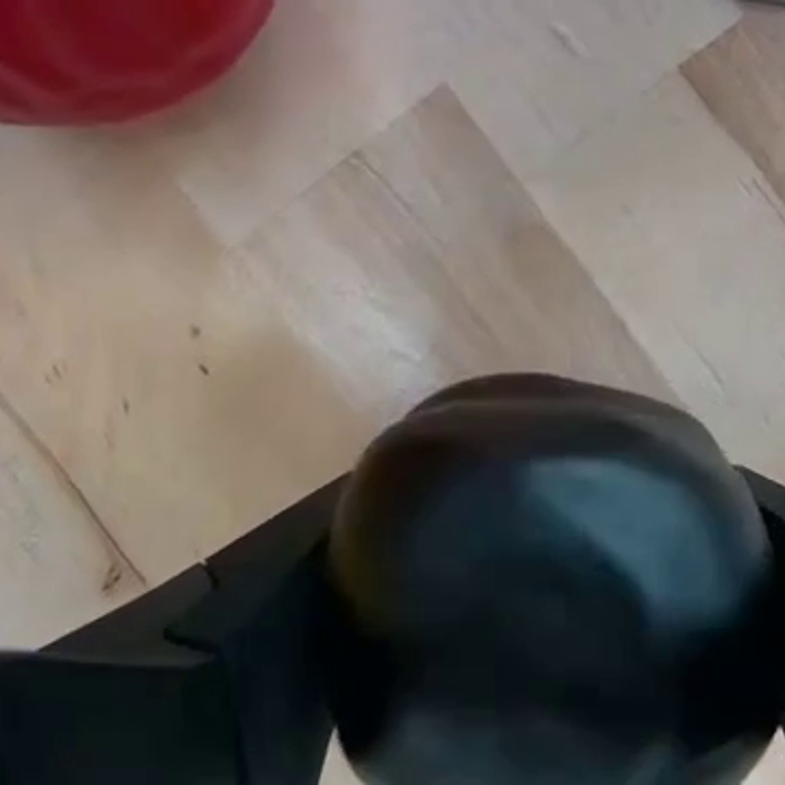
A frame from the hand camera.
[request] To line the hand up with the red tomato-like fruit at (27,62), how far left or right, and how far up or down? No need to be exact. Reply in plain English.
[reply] About 6 centimeters left and 6 centimeters up.
